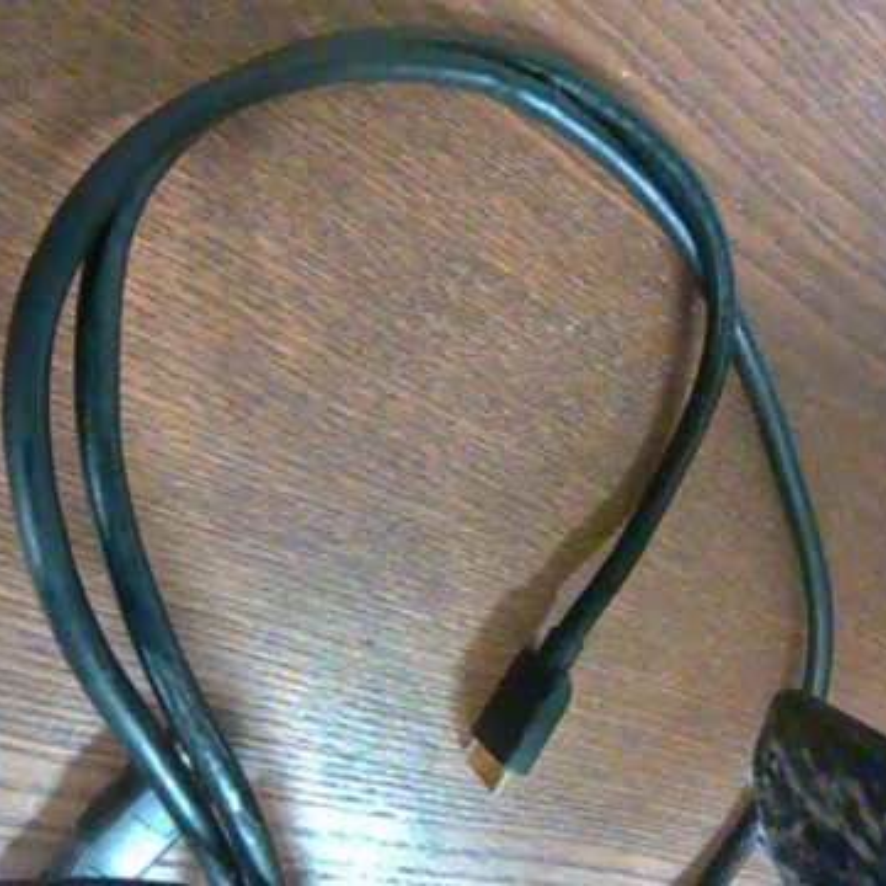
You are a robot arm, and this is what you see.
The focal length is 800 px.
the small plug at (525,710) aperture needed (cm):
1.3
